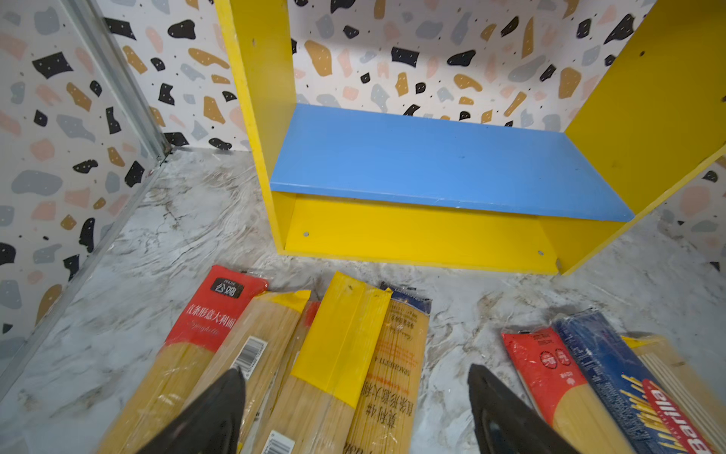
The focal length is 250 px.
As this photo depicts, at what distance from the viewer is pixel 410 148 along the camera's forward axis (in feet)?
1.28

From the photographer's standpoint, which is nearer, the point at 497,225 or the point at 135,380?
the point at 135,380

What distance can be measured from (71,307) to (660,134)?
80.4 centimetres

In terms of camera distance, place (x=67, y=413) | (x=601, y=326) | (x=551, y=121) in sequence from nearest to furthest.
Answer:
(x=67, y=413)
(x=601, y=326)
(x=551, y=121)

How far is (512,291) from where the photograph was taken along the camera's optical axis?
0.42 meters

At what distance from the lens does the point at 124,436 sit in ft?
0.81

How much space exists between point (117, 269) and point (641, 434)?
71.8cm

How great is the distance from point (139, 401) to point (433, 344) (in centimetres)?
35.0

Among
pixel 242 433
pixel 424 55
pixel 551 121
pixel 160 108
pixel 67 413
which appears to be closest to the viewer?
pixel 242 433

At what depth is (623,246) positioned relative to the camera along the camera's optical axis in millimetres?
510

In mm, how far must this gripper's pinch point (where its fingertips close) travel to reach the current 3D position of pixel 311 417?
203

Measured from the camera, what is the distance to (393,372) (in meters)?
0.31

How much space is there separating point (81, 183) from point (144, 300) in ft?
0.80

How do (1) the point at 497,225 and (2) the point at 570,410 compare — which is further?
(1) the point at 497,225

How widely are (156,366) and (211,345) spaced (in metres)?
0.06

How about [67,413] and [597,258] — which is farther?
[597,258]

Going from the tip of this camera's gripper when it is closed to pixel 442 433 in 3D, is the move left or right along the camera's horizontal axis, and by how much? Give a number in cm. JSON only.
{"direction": "right", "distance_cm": 10.2}

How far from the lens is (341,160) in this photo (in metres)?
0.35

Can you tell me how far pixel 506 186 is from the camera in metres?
0.36

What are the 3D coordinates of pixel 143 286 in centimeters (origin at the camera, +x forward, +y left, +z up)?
(37.1, 31.3, -6.5)

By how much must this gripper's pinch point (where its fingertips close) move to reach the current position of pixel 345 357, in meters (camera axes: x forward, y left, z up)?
(0.200, 0.014, -0.077)

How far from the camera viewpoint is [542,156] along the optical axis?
0.41m

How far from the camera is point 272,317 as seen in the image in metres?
0.31

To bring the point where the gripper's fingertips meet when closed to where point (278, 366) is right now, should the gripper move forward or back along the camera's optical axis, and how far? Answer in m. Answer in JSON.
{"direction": "forward", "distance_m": 0.193}

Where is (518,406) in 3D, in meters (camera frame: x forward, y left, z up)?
(0.071, -0.046, -0.044)

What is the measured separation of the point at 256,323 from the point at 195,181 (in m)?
0.35

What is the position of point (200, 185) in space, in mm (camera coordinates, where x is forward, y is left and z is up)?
(503, 311, 98)
